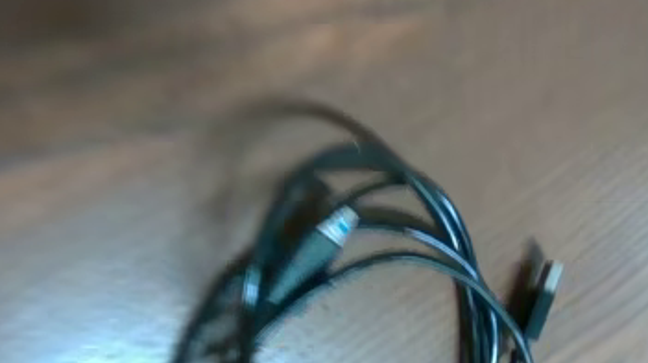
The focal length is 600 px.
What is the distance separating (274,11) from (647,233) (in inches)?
8.00

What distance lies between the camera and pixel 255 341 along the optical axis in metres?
0.19

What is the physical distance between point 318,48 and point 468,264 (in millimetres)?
96

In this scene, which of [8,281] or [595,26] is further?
[595,26]

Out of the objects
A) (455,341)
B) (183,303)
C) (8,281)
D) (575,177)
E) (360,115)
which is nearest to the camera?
(8,281)

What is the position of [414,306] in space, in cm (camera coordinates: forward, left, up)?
(22.4, -3.4, -4.8)

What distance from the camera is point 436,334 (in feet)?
0.75

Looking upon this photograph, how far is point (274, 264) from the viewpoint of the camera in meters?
0.20

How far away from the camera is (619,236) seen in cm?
26.9

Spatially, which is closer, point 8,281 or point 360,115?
point 8,281

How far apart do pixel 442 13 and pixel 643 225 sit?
0.476ft

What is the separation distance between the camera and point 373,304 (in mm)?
216

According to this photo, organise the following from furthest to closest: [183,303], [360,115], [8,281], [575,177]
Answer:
[575,177] > [360,115] > [183,303] > [8,281]

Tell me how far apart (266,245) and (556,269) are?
4.74 inches

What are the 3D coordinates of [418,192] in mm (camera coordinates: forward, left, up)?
(219, -34, -4)

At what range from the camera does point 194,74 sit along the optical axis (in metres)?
0.19

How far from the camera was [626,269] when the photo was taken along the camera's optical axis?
0.895 feet

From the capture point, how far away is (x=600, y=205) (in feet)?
0.87

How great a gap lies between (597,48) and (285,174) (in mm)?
152

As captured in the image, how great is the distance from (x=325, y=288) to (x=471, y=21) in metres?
0.12

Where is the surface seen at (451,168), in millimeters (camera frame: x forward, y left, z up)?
(229, -49, 5)

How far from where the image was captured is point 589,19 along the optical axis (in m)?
0.26

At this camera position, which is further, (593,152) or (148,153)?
(593,152)
